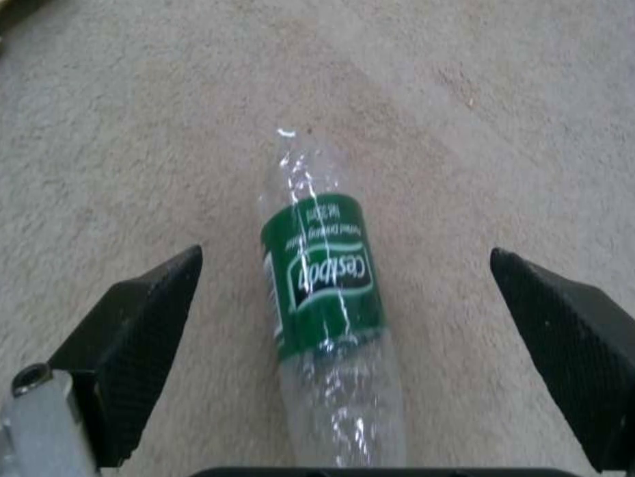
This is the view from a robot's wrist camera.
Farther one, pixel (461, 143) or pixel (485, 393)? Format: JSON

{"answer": "pixel (461, 143)"}

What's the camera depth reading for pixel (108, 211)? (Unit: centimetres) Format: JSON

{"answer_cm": 19.2}

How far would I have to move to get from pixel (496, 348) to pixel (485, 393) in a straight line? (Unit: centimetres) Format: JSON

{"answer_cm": 2.3}

